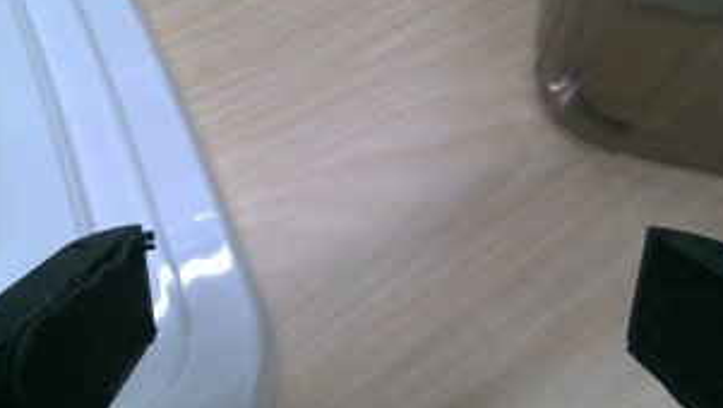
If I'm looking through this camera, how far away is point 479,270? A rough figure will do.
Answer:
15 centimetres.
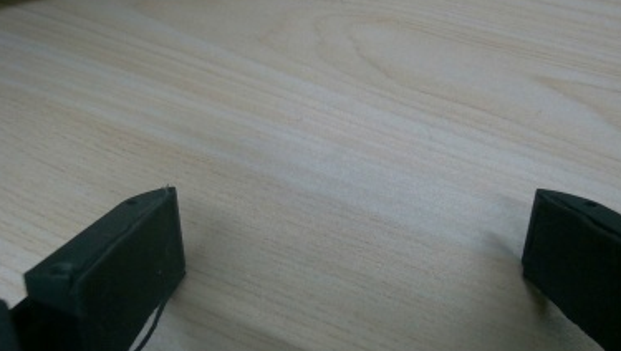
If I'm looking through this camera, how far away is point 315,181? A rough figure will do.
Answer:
11 centimetres.
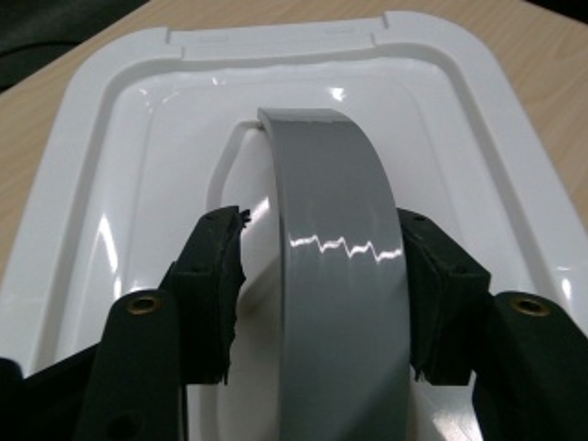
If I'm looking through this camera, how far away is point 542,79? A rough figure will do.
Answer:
34 centimetres.
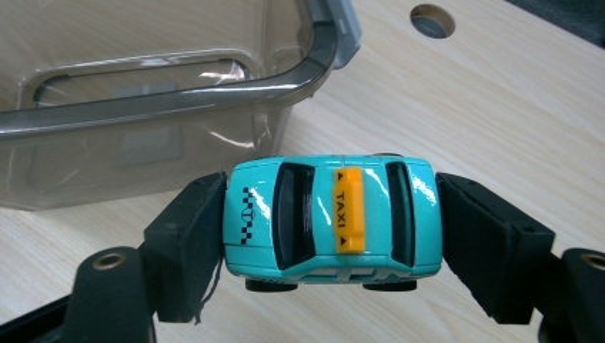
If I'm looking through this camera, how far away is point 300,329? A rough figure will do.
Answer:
21 centimetres.
